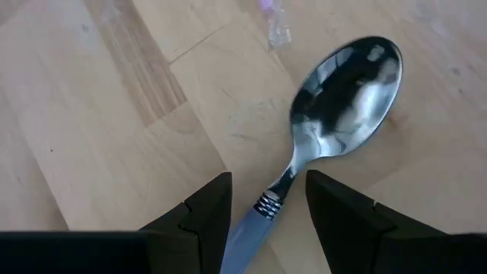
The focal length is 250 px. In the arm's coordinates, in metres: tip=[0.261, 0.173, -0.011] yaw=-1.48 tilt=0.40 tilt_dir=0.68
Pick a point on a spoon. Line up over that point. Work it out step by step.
Spoon: pixel (344, 100)
Going straight down, the gripper lands at: (267, 179)
Gap right in the image: about 0.030 m
Gap up in the image: about 0.033 m
Image right, in the arm's axes = (cos(yaw), sin(yaw)) = (cos(-1.48), sin(-1.48)) = (0.091, -0.996)
Image up, in the arm's axes = (-sin(yaw), cos(yaw)) = (0.996, 0.091)
Move = gap right * image right + gap up * image up = 0.030 * (0.091, -0.996) + 0.033 * (0.996, 0.091) = (0.036, -0.027) m
New position = tip + move = (0.261, 0.173) + (0.036, -0.027) = (0.297, 0.146) m
Distance to move = sqrt(0.036^2 + (-0.027)^2) = 0.045 m
Already lined up (within 0.02 m)? 0.045 >= 0.02, so no
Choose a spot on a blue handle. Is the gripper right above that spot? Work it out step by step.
Blue handle: pixel (247, 236)
Going straight down, the gripper lands at: (267, 179)
Gap right in the image: about -0.007 m
Gap up in the image: about -0.022 m
Image right, in the arm's axes = (cos(yaw), sin(yaw)) = (cos(-1.48), sin(-1.48)) = (0.091, -0.996)
Image up, in the arm's axes = (-sin(yaw), cos(yaw)) = (0.996, 0.091)
Move = gap right * image right + gap up * image up = -0.007 * (0.091, -0.996) + (-0.022) * (0.996, 0.091) = (-0.023, 0.005) m
New position = tip + move = (0.261, 0.173) + (-0.023, 0.005) = (0.238, 0.178) m
Distance to move = sqrt((-0.023)^2 + 0.005^2) = 0.024 m
Lined up (within 0.02 m)? 0.024 >= 0.02, so no
